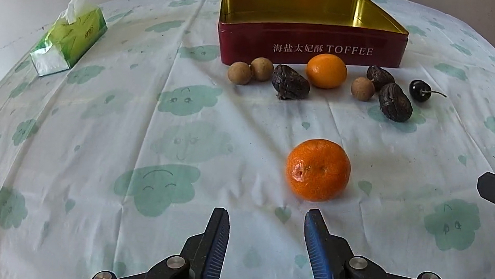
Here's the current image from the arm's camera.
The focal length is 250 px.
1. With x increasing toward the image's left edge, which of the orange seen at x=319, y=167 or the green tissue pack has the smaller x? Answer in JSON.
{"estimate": "the orange"}
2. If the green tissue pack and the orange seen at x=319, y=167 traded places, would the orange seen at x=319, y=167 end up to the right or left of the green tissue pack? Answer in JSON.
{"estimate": "left"}
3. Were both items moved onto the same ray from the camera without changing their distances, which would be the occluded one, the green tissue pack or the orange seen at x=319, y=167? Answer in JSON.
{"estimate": "the green tissue pack"}
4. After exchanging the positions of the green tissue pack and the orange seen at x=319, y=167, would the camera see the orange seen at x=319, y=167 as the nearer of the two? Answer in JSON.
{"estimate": "no"}
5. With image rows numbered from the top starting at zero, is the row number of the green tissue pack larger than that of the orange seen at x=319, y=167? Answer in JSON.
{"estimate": "no"}
